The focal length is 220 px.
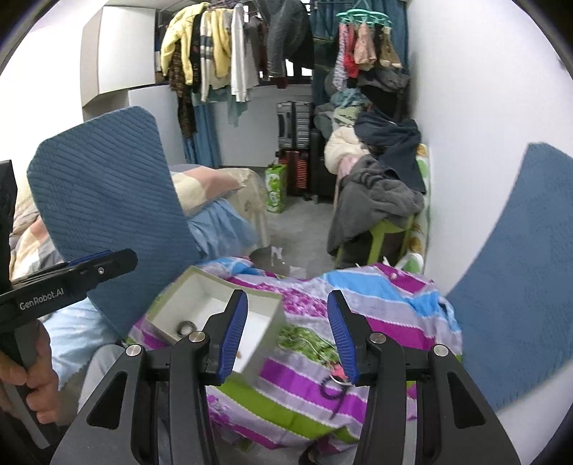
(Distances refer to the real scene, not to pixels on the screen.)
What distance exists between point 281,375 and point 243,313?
362mm

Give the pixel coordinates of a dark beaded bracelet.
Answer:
(331, 388)

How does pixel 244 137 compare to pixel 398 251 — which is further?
pixel 244 137

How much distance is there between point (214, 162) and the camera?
2.537 m

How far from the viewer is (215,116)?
2.286 m

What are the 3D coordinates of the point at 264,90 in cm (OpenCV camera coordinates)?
(-20.7, -154.6, 191.9)

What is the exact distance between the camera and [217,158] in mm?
2574

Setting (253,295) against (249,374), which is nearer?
(249,374)

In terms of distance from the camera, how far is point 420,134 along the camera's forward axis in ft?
3.096

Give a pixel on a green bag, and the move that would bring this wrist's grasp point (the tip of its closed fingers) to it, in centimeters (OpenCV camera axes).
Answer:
[276,188], offset (-6.4, -41.6, 150.2)

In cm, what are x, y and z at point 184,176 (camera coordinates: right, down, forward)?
(-33.0, -20.4, 65.5)

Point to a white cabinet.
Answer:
[118,50]

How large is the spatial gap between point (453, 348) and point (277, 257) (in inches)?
43.65

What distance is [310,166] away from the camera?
1.715 meters

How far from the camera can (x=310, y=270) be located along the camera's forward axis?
1239 mm

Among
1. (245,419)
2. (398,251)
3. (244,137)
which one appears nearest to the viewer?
(245,419)

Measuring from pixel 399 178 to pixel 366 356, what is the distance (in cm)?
98.2

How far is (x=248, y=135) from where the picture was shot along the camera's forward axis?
2.341 m

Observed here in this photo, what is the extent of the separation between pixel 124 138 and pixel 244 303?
48.6 centimetres

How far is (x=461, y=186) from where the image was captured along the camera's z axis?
0.563m
